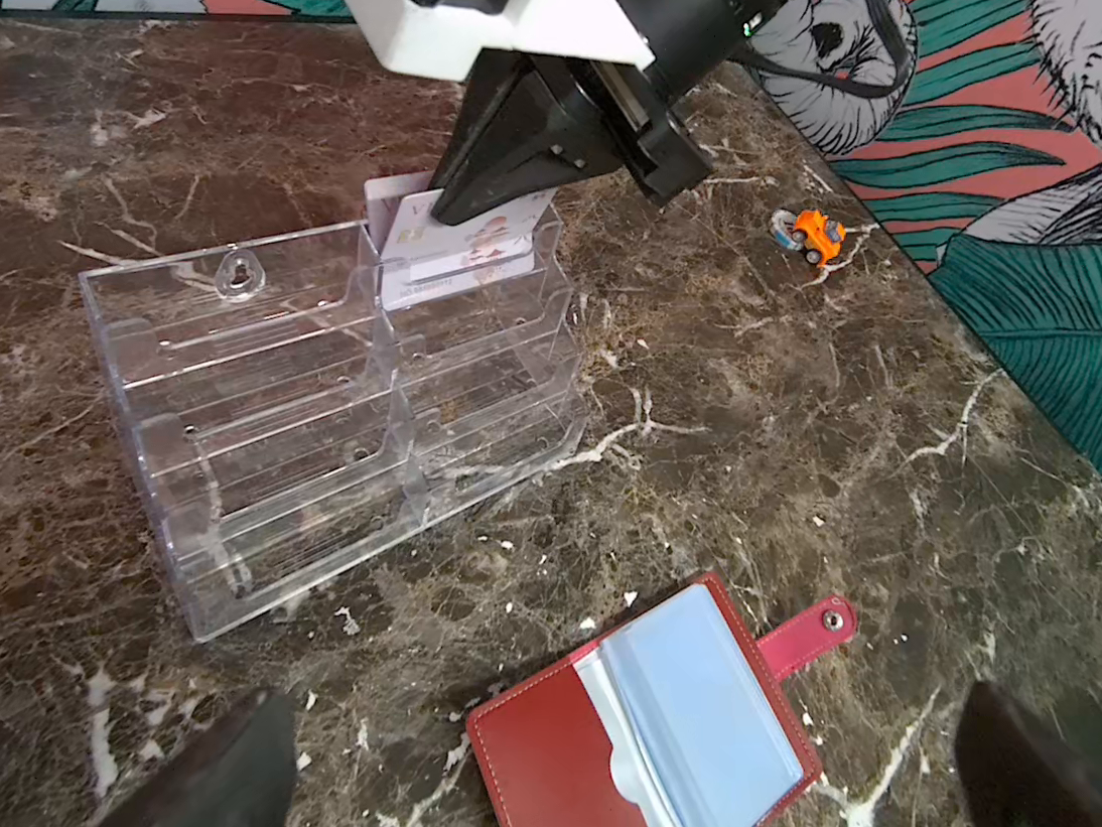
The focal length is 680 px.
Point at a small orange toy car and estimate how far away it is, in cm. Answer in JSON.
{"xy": [810, 234], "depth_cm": 59.1}
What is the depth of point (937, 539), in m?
0.477
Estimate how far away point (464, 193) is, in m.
0.265
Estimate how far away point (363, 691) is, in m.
0.285
